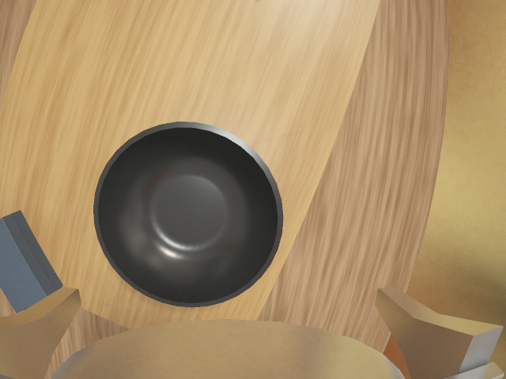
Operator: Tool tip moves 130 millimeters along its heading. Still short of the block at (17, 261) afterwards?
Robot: no
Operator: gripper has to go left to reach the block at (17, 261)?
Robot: yes
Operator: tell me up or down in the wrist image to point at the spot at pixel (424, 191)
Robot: up
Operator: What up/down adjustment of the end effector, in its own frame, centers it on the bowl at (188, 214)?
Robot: 5 millimeters up
